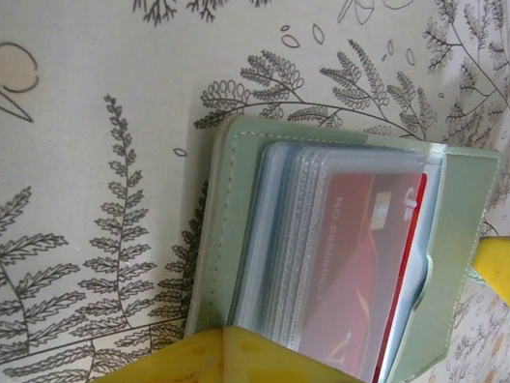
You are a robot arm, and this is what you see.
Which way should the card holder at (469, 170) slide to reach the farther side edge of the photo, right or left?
Left.

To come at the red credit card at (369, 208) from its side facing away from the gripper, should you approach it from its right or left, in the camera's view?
Right.

